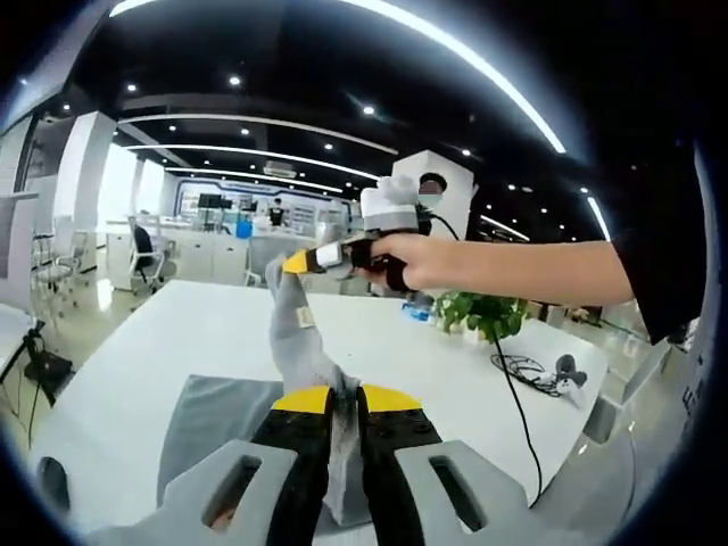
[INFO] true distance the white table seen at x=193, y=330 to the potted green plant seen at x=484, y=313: 37.1 inches.
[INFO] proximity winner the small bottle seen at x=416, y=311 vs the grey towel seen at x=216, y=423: The grey towel.
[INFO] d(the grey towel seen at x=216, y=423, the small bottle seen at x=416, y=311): 37.9 inches.
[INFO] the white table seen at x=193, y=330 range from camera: 22.1 inches.
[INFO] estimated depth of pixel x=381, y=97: 96.4 inches.
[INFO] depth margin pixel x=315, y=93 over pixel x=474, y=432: 83.7 inches.
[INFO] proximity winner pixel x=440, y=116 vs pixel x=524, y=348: Pixel x=524, y=348.
